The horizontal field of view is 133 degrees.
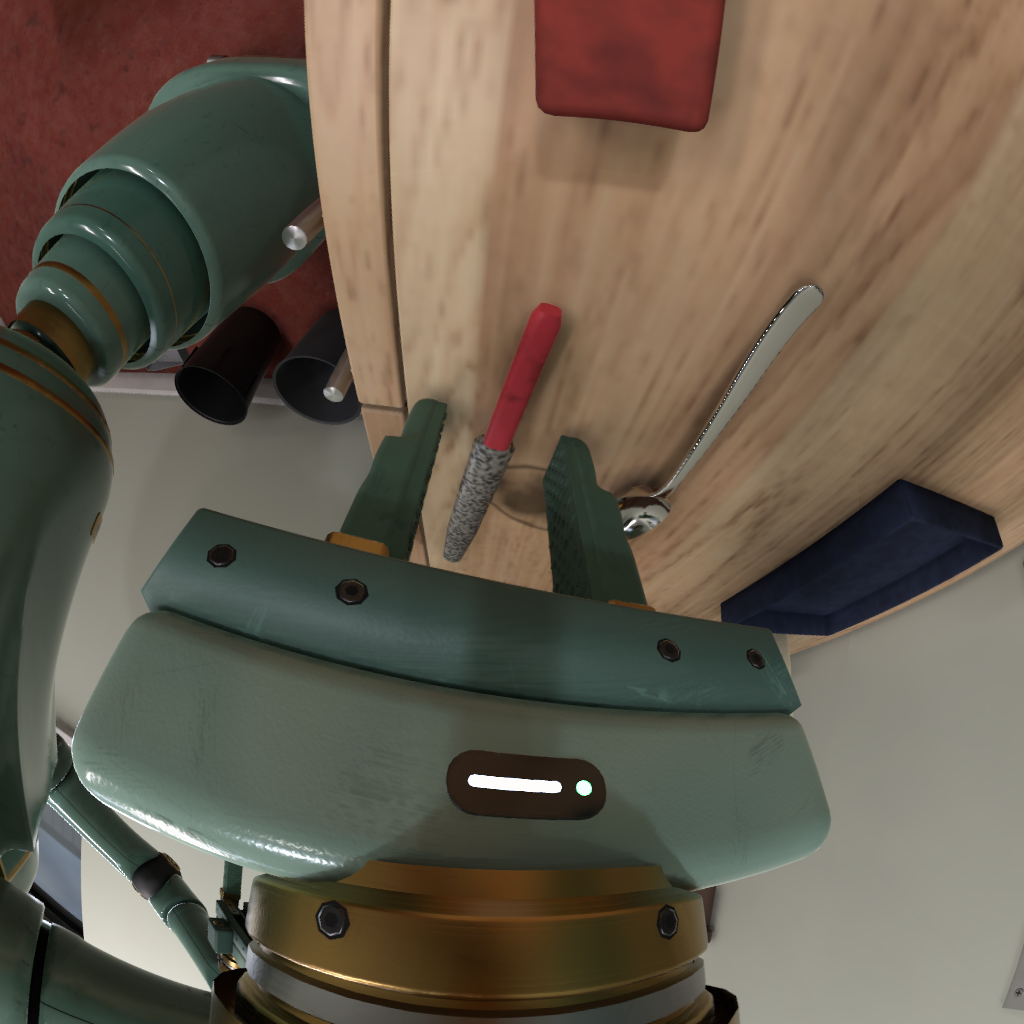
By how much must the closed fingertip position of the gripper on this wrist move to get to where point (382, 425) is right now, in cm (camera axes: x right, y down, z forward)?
(-4.5, -0.9, 1.2)

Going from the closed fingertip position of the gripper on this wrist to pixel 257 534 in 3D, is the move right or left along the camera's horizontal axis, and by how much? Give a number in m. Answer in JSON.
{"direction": "left", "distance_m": 0.034}

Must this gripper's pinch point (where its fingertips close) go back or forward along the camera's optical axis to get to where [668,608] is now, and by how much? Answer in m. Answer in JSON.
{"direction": "forward", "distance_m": 0.155}

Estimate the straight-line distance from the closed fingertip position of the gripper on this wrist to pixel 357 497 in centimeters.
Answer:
6.8

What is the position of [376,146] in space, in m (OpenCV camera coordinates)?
(-0.030, -0.081, 0.071)

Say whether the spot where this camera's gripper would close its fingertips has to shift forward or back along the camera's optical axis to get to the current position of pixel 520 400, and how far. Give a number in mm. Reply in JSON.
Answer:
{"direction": "back", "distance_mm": 20}

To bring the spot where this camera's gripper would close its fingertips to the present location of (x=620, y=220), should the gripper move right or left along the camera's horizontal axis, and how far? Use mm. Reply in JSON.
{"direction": "right", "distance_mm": 29}

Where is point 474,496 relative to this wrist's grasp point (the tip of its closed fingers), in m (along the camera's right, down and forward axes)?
(-0.011, 0.017, 0.038)

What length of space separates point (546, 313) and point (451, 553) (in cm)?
17.1

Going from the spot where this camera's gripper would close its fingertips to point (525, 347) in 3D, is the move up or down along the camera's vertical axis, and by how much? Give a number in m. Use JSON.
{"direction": "up", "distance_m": 0.020}

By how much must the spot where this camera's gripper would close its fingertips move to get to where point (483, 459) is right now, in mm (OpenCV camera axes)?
(-6, 4, 13)

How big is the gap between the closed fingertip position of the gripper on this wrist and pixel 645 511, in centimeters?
7.4

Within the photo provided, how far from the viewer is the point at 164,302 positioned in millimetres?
327

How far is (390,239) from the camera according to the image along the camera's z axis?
9.6 centimetres

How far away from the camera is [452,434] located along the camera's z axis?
0.527 feet

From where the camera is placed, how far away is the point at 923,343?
8.5 centimetres

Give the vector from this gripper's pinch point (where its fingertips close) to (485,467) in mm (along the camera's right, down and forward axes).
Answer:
(-5, 7, 17)

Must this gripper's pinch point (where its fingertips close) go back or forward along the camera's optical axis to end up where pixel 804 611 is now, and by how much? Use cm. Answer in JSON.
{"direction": "forward", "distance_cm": 13.1}
